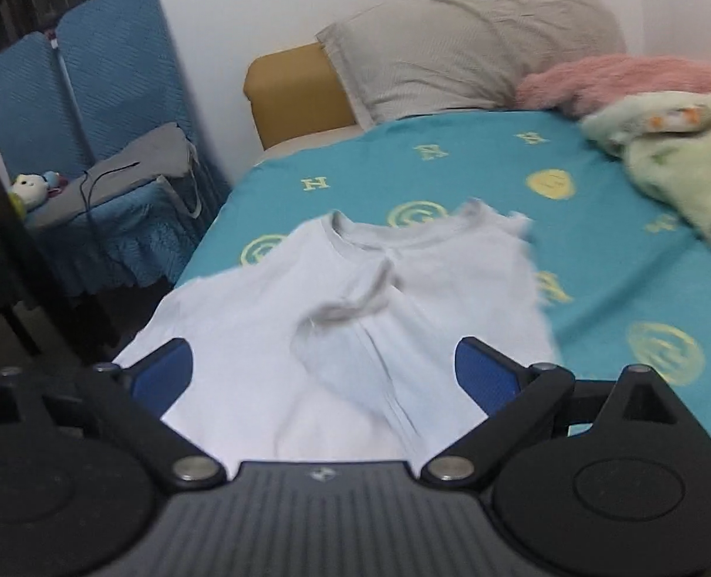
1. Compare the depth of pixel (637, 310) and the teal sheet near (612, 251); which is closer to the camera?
pixel (637, 310)
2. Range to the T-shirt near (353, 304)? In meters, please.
0.396 meters
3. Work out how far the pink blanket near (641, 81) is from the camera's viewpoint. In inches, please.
20.1 inches
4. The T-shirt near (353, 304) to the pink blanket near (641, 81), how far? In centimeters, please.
56.4 centimeters
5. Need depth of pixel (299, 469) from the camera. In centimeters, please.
5.9 centimeters
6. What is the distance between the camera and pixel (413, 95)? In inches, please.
31.0 inches
